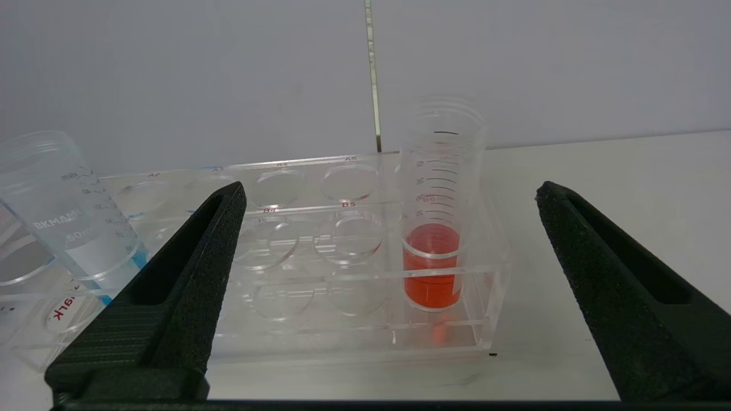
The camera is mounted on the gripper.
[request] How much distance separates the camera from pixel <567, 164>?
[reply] 313 millimeters
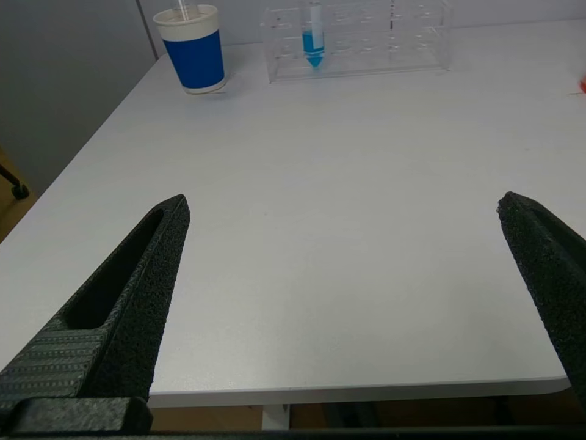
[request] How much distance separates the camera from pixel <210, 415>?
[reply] 260 millimeters
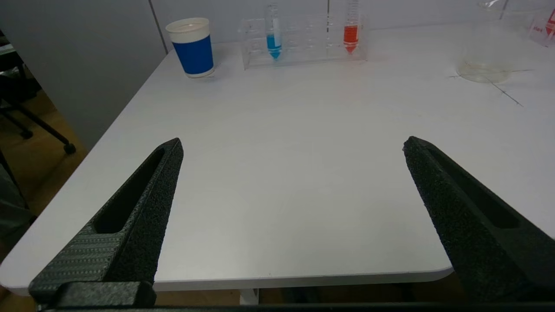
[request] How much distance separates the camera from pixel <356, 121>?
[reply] 383 millimeters
